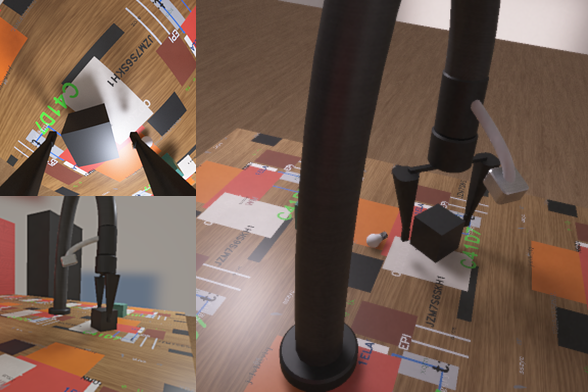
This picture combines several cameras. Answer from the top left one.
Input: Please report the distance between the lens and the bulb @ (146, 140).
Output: about 7.6 in
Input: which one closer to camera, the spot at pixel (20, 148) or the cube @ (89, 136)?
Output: the cube @ (89, 136)
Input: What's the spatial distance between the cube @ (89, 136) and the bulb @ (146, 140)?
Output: about 4.3 in
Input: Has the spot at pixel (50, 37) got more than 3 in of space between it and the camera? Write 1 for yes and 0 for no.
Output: 1
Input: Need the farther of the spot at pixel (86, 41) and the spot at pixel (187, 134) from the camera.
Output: the spot at pixel (187, 134)
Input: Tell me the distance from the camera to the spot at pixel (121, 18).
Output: about 5.9 in
